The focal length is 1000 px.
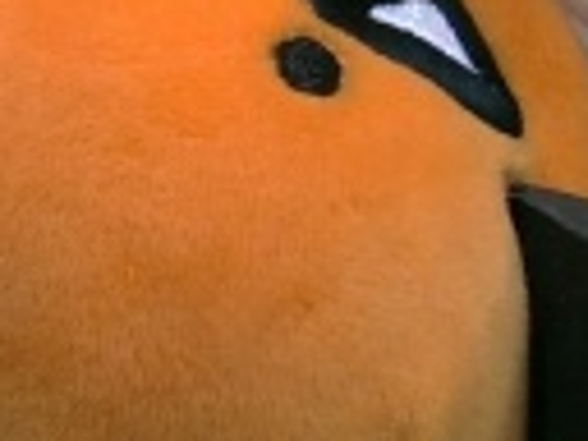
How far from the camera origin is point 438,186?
0.279 ft

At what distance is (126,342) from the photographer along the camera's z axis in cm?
7.2

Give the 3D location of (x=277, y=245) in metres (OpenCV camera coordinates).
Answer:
(-0.002, 0.002, 0.076)

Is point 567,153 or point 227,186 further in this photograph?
point 567,153

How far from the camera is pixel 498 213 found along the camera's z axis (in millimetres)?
89

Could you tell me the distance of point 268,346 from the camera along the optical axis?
0.243 feet

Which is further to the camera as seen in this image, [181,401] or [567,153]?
[567,153]

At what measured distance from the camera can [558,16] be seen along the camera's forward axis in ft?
0.35

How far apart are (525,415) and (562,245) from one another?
15mm

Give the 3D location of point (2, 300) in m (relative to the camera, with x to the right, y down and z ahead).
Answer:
(-0.022, 0.006, 0.072)

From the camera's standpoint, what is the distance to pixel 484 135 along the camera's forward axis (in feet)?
0.30

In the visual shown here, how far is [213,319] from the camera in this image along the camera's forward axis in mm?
73

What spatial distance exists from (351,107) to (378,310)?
0.02 metres

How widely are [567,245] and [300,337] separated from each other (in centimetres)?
2.5

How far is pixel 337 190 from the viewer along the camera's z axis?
0.09 metres
